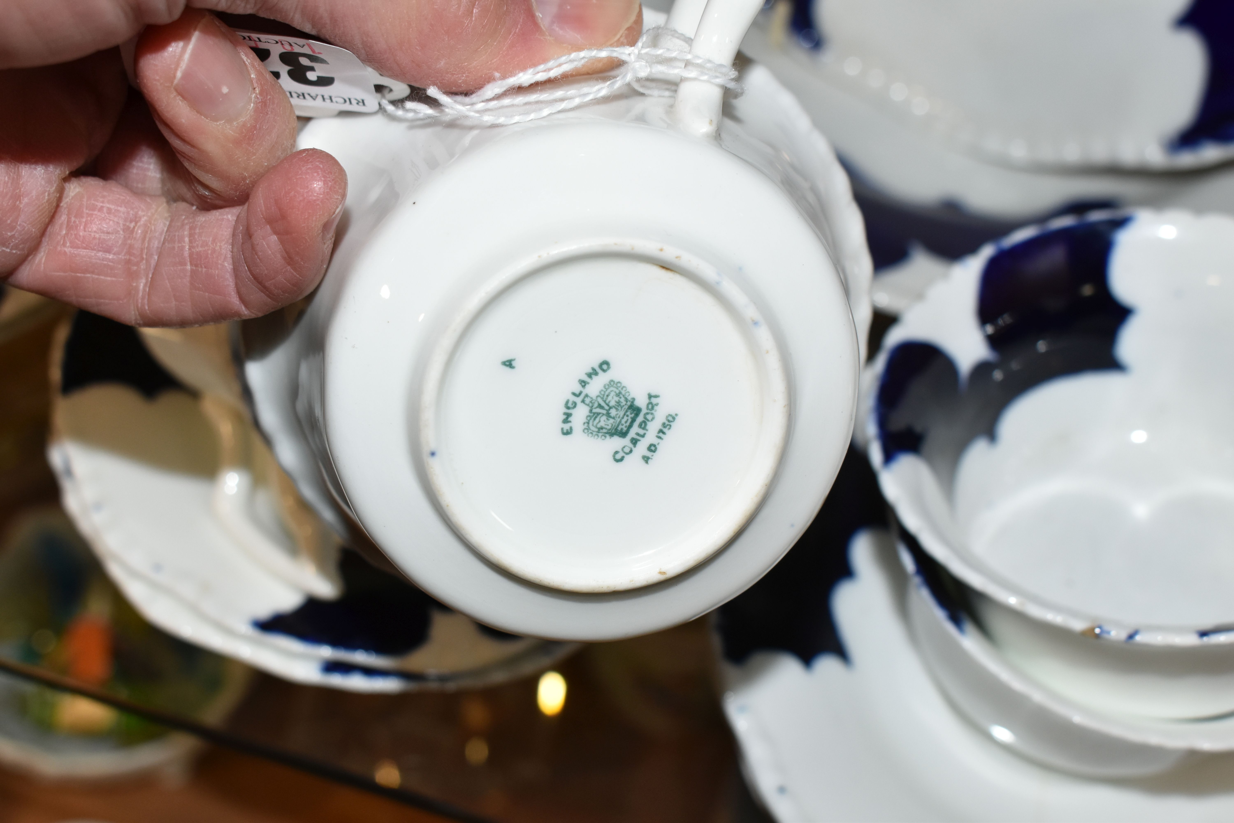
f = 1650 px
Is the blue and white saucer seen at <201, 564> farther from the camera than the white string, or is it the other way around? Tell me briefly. The blue and white saucer is more distant.
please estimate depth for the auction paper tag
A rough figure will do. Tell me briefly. The camera is 0.27 meters from the auction paper tag.
